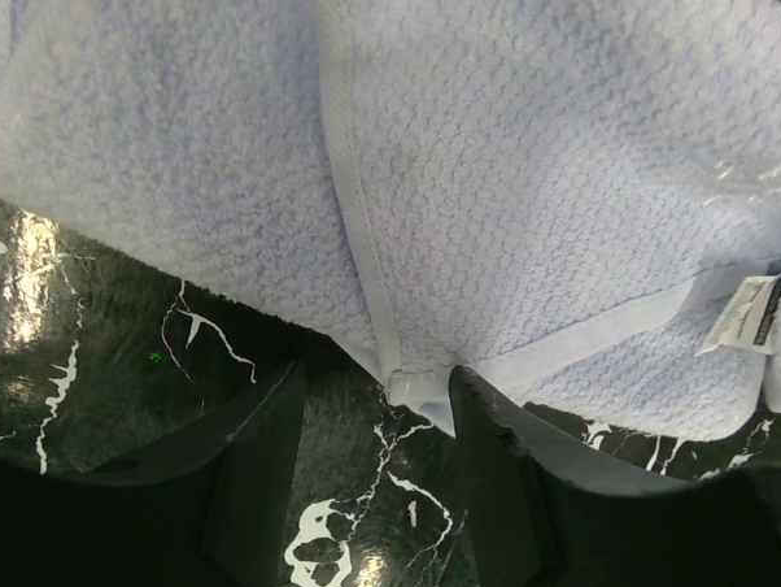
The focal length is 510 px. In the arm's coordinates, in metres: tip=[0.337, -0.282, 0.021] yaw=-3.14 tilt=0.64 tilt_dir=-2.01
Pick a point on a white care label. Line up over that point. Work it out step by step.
White care label: at (742, 325)
Spot straight below the gripper: (375, 380)
Gap right in the picture ≈ 0.122 m
Gap up in the picture ≈ 0.012 m
Picture right, in the arm's axes = (cos(yaw), sin(yaw)) = (cos(-3.14), sin(-3.14)) = (-1.000, -0.002)
Picture up, in the arm's axes = (-sin(yaw), cos(yaw)) = (0.002, -1.000)
Move = gap right · picture right + gap up · picture up = 0.122 · (-1.000, -0.002) + 0.012 · (0.002, -1.000) = (-0.122, -0.012) m
Goal = tip + move = (0.337, -0.282) + (-0.122, -0.012) = (0.215, -0.294) m
Length of the move = √((-0.122)² + (-0.012)²) = 0.123 m
Lined up already (within 0.02 m)? 0.123 ≥ 0.02, so no
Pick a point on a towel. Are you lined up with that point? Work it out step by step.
Towel: at (529, 191)
Spot straight below the gripper: (375, 380)
Gap right in the picture ≈ 0.040 m
Gap up in the picture ≈ 0.055 m
Picture right, in the arm's axes = (cos(yaw), sin(yaw)) = (cos(-3.14), sin(-3.14)) = (-1.000, -0.002)
Picture up, in the arm's axes = (-sin(yaw), cos(yaw)) = (0.002, -1.000)
Move = gap right · picture right + gap up · picture up = 0.040 · (-1.000, -0.002) + 0.055 · (0.002, -1.000) = (-0.040, -0.055) m
Goal = tip + move = (0.337, -0.282) + (-0.040, -0.055) = (0.297, -0.337) m
Length of the move = √((-0.040)² + (-0.055)²) = 0.068 m
Lined up (within 0.02 m)? 0.068 ≥ 0.02, so no
